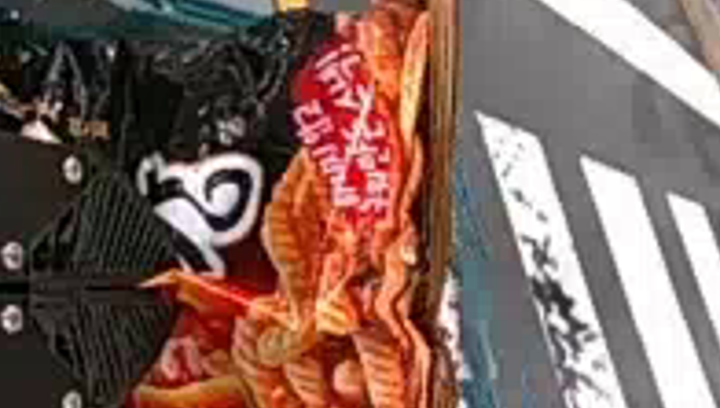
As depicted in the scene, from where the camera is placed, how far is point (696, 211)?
4.135m

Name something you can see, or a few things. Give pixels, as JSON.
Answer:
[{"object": "snack bag", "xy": [350, 321]}]

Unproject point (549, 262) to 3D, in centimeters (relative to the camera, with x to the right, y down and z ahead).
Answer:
(60.9, 19.0, 251.8)

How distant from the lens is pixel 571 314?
8.167ft

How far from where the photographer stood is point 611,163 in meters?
3.379

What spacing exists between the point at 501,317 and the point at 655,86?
2.871m

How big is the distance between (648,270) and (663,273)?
0.612ft

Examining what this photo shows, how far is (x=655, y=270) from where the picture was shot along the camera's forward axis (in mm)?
3245

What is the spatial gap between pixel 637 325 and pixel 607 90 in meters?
1.368

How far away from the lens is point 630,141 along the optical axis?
3.711 m

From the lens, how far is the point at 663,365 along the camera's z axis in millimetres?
2890

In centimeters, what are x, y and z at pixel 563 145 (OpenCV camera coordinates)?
(78.2, -22.2, 303.8)

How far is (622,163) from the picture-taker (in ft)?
11.466

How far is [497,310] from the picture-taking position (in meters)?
2.143

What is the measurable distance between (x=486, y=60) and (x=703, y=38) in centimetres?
413.5
